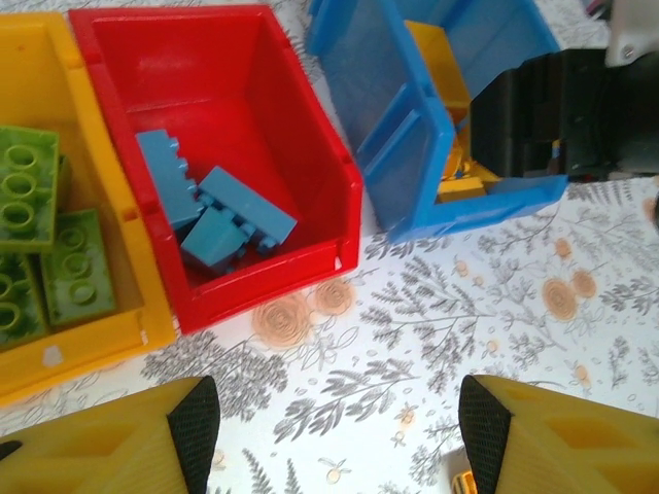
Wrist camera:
Centering the tool tip on the blue bin located at <394, 117> calls for a sideways translation of four centimetres to the right.
For the fingertips to be even with the blue bin located at <394, 117>, the arm must advance twenty centimetres.
To grasp the blue brick located at <168, 169>, the jaws have to slide left.
With respect to the gripper tips, the lateral displacement of the yellow bin located at <46, 93> is seventeen centimetres to the left.
To bring the tool in line with the green brick located at <74, 270>, nudge it left.
Along the gripper's pointing direction, the yellow bin located at <46, 93> lies ahead of the fingertips by eighteen centimetres.
Projected onto the approach axis, the distance from the fingertips to the green brick located at <74, 270> comes to thirteen centimetres.
In my own camera frame, to point at the yellow bin located at <46, 93> I have to go up.
